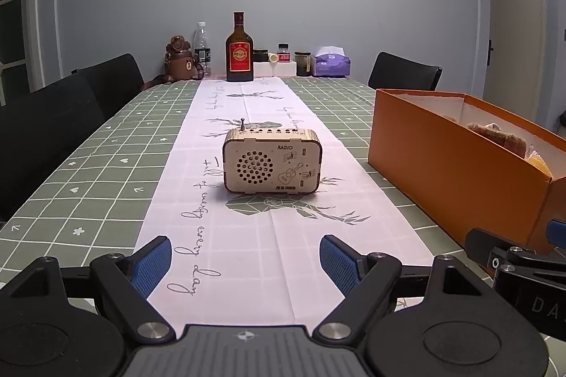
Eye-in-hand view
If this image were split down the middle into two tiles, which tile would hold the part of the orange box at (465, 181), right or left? Right
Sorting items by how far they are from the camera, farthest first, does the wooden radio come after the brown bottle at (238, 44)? Yes
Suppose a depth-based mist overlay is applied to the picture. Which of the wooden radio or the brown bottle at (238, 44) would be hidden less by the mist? The wooden radio
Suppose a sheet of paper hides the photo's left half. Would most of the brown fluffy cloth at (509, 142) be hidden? No
